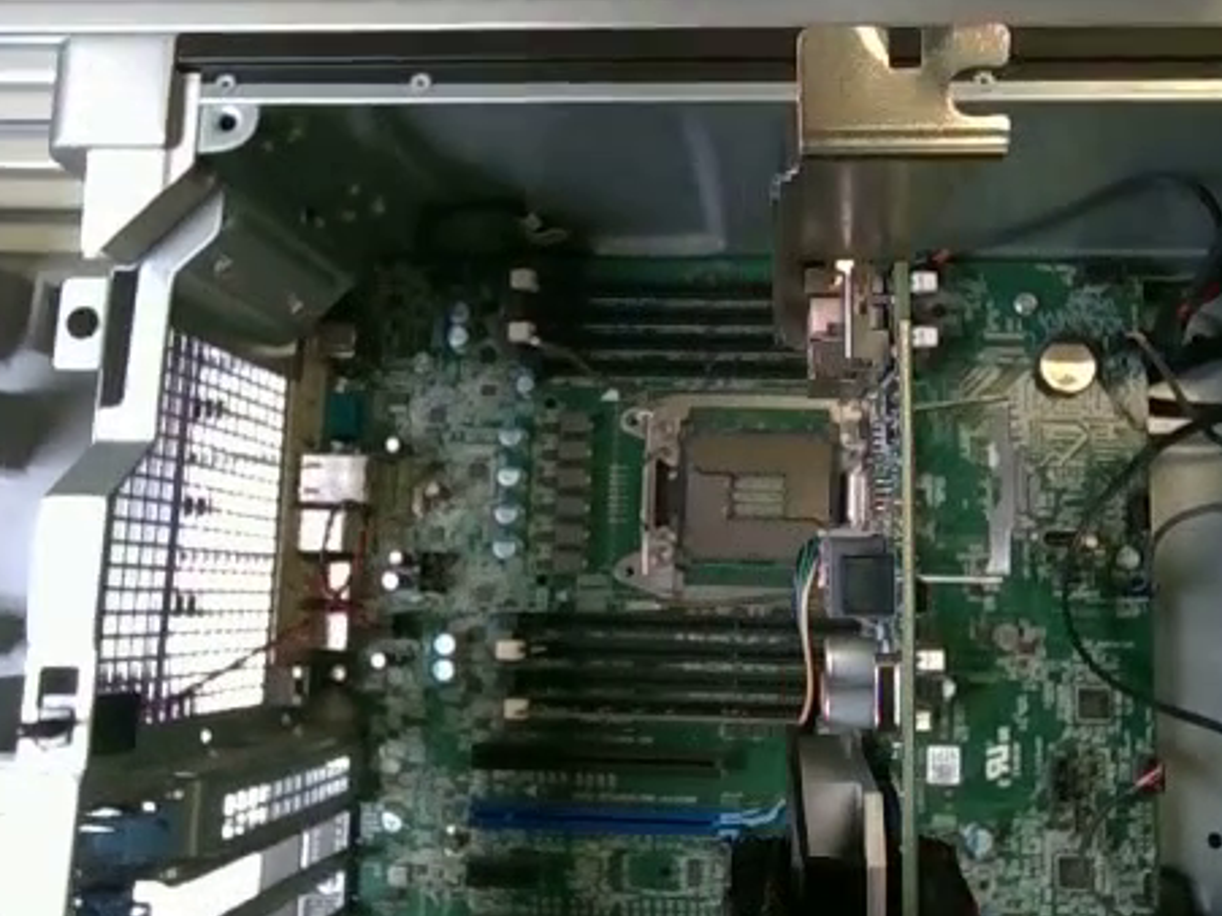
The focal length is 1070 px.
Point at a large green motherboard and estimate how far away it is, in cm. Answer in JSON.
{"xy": [608, 459], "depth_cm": 40.0}
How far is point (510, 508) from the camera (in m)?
0.391
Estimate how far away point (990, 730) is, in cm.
37.9
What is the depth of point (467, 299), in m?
0.411
